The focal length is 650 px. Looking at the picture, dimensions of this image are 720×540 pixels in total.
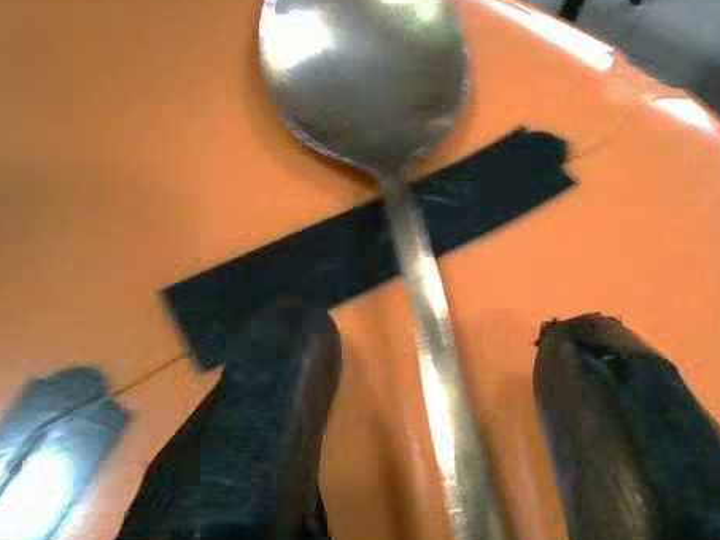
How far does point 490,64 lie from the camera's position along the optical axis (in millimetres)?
143

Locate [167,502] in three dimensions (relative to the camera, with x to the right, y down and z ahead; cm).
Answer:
(-1.8, 2.2, 6.1)

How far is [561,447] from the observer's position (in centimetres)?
8.5

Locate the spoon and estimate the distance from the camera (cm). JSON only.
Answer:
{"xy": [387, 126], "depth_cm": 13.6}

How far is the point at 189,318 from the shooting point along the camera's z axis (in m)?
0.12

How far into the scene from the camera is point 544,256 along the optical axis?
13.0 cm

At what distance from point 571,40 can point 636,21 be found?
1085 millimetres

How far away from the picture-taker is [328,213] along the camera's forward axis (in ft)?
0.42

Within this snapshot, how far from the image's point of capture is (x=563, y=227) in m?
0.13

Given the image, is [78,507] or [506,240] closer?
[78,507]

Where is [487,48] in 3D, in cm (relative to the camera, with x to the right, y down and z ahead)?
(2.8, -4.9, 14.3)

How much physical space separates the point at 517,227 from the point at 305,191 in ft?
0.14

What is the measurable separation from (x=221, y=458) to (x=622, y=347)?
50 millimetres

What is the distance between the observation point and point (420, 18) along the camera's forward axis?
0.14 meters

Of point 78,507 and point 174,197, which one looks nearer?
point 78,507

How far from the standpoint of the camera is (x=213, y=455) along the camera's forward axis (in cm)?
6.4
